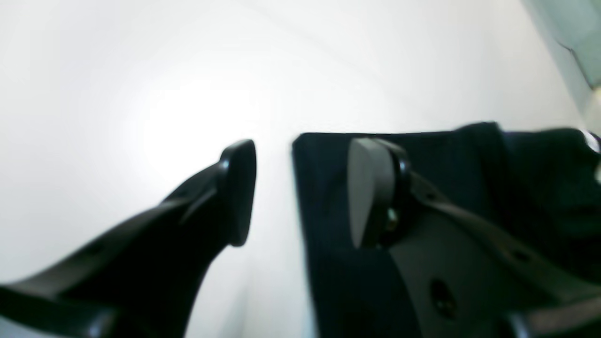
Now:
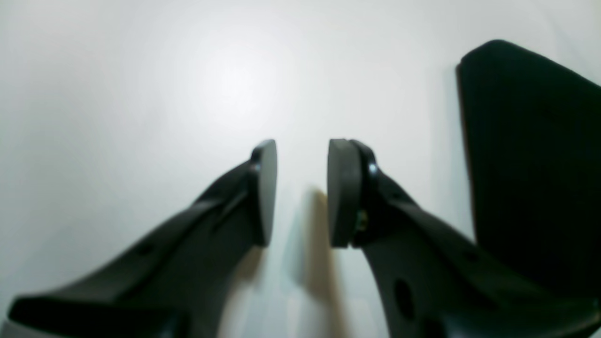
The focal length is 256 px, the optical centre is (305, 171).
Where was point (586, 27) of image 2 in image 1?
[420, 75]
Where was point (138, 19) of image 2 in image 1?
out of view
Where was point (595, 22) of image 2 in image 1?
[428, 67]
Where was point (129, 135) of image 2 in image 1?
out of view
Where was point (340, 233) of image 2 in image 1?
on the gripper
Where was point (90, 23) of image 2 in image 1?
out of view
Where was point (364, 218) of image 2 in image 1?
on the gripper
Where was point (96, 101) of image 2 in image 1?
out of view
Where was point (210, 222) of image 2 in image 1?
on the gripper
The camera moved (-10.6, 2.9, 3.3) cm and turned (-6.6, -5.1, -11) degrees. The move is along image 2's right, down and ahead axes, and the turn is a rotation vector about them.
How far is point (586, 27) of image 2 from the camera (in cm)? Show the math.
Same point in image 1: (420, 75)
Lens distortion: too large to triangulate
Depth by eye: about 27.5 cm
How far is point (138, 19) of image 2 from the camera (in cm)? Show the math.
Same point in image 1: out of view, so can't triangulate
Depth by eye: about 14.8 cm
